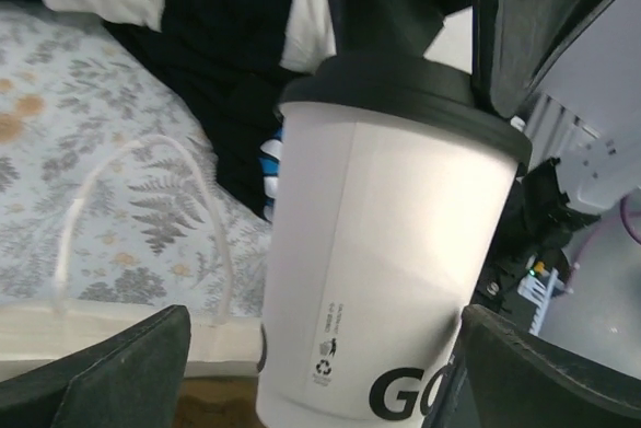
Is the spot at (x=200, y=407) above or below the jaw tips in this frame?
Below
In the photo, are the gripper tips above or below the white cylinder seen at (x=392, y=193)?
Below
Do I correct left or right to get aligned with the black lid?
Right
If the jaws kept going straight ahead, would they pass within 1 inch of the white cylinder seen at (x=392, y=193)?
No
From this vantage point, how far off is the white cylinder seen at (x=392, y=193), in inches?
About 5.2 inches
